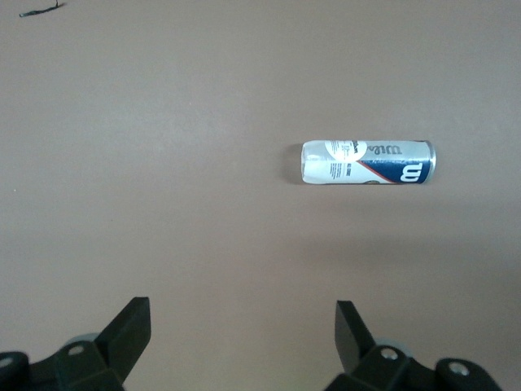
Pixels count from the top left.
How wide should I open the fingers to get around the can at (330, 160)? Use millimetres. 71
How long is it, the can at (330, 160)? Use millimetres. 217
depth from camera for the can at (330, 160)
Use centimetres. 52
